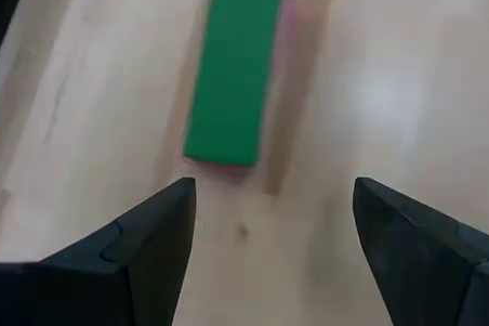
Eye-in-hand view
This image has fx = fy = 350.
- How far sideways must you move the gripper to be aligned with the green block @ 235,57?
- Should be 14 millimeters to the left.
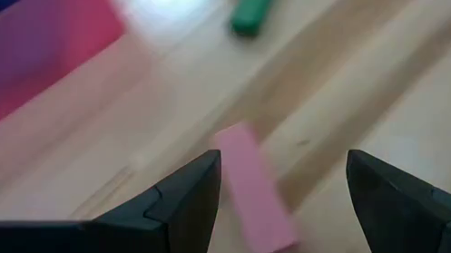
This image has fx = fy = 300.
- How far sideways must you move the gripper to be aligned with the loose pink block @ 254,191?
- Should be 14 millimeters to the left.
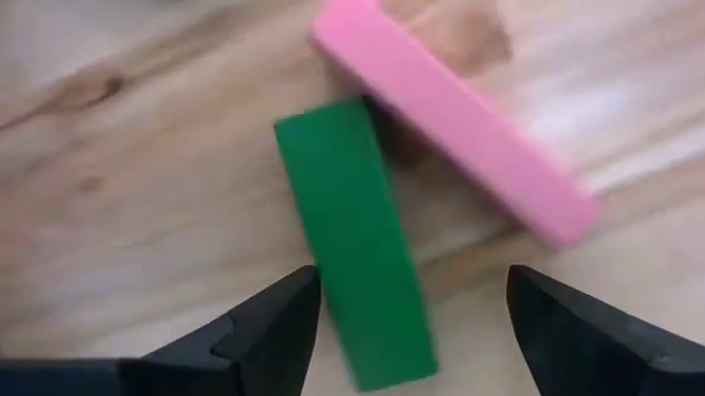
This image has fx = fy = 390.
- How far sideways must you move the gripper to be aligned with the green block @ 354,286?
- Should be 18 millimeters to the left.
